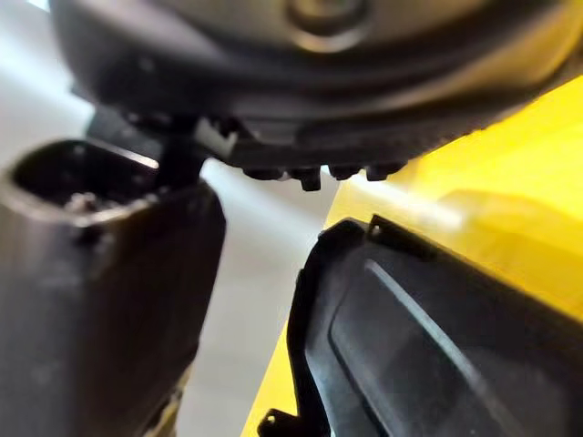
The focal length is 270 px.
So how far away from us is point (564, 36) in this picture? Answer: 5 cm
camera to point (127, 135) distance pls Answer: 5 cm
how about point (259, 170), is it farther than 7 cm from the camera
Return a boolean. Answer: true
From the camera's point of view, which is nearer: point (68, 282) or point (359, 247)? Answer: point (68, 282)
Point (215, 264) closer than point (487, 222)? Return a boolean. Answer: true
